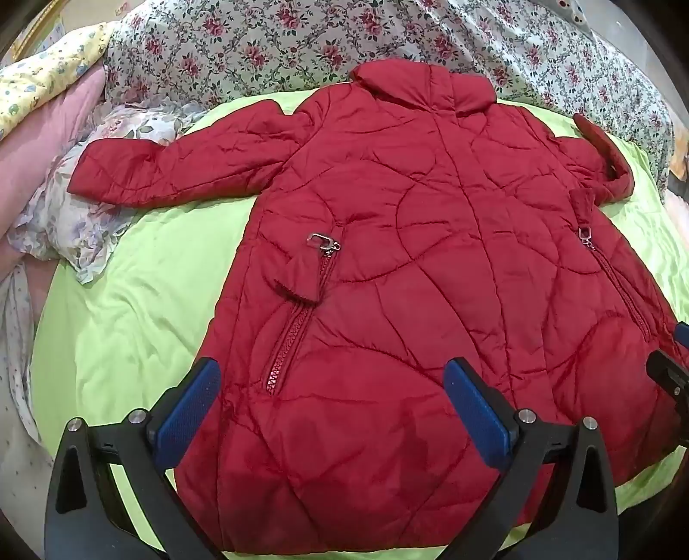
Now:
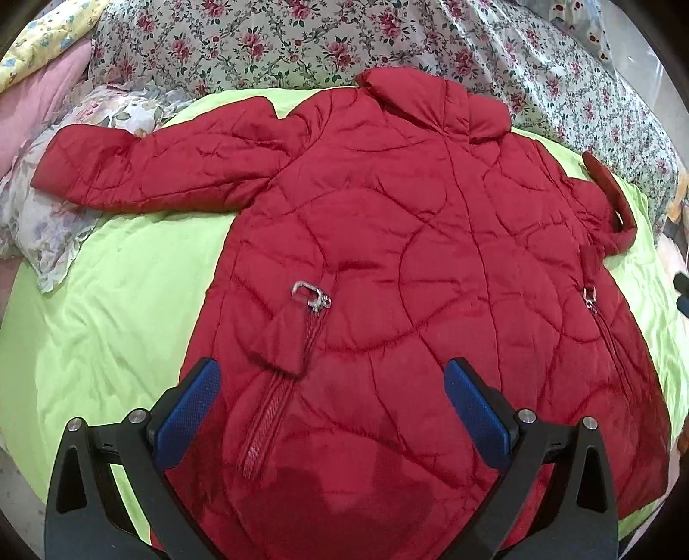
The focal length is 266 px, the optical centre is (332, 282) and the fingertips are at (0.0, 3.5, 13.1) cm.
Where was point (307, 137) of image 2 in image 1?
[311, 127]
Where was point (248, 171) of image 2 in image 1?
[265, 158]
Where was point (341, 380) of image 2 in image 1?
[353, 304]
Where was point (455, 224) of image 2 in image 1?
[445, 180]
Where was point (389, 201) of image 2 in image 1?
[385, 168]
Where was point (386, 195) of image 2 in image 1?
[381, 163]
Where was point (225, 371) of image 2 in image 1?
[251, 307]
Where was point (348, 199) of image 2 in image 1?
[349, 169]
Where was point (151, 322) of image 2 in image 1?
[188, 287]
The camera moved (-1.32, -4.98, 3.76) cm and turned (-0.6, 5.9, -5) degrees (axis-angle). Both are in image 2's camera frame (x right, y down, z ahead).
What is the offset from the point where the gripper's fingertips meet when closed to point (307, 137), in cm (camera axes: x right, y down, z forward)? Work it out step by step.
Same point in image 1: (311, 127)
Lens distortion: too large to triangulate
Depth ≈ 27.0 cm
Right of the camera ≈ -2.9 cm
Down from the camera ≈ -16.5 cm
From the fingertips = (right, down, depth) - fingertips = (-2.9, -16.5, 27.0) - (0.0, 3.5, 13.1) = (-2.9, -20.0, 13.9) cm
Is that point where the fingertips would close? no
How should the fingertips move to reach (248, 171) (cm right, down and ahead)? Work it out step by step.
Same point in image 1: (265, 158)
Lens distortion: too large to triangulate
Depth ≈ 25.1 cm
Right of the camera ≈ -8.8 cm
Down from the camera ≈ -11.6 cm
From the fingertips = (right, down, depth) - fingertips = (-8.8, -11.6, 25.1) - (0.0, 3.5, 13.1) = (-8.8, -15.1, 12.0) cm
Is that point where the fingertips would close? no
